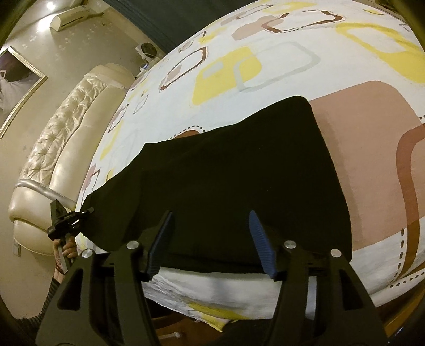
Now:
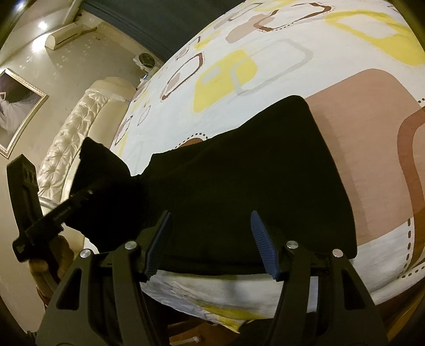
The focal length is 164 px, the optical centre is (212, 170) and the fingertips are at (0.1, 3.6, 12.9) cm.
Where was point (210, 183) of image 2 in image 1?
[204, 177]
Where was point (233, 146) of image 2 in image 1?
[231, 141]
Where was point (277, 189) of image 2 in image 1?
[273, 188]
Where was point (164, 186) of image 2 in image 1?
[155, 176]
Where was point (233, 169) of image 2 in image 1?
[228, 164]
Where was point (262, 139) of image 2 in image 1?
[261, 136]
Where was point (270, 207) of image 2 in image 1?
[264, 206]
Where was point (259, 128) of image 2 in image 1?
[259, 125]
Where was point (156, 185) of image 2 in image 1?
[148, 177]
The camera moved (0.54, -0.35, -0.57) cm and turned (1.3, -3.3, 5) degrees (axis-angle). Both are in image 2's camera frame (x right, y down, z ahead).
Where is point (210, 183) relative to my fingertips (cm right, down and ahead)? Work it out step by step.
Match in image 1: (204, 177)
Lens distortion: small
Without the rotation = (204, 177) rotated by (-1.3, 3.3, -5) degrees = (214, 181)
Disparity in x = 214 - 210 = 4 px, too small to triangulate
Estimated depth ~ 18.4 cm
Right of the camera = (x - centre x) * depth / focal length = (210 - 212) * 18.4 / 164 = -0.2 cm
Down from the camera = (y - centre y) * depth / focal length = (183 - 170) * 18.4 / 164 = 1.5 cm
From the fingertips = (right, down, depth) - fingertips = (-0.2, 1.5, 18.4) - (0.1, 3.6, 12.9) = (-0.3, -2.1, 5.5) cm
Would closing now pinch that exact spot? no
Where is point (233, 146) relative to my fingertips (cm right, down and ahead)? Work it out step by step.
Match in image 1: (231, 141)
Lens distortion: small
Without the rotation = (231, 141) rotated by (-1.3, 3.3, -5) degrees = (238, 143)
Disparity in x = 238 - 233 = 5 px, too small to triangulate
Estimated depth ~ 17.8 cm
Right of the camera = (x - centre x) * depth / focal length = (233 - 212) * 17.8 / 164 = 2.3 cm
Down from the camera = (y - centre y) * depth / focal length = (146 - 170) * 17.8 / 164 = -2.6 cm
From the fingertips = (right, down, depth) - fingertips = (2.3, -2.6, 17.8) - (0.1, 3.6, 12.9) = (2.2, -6.2, 4.9) cm
Would closing now pinch that exact spot? no
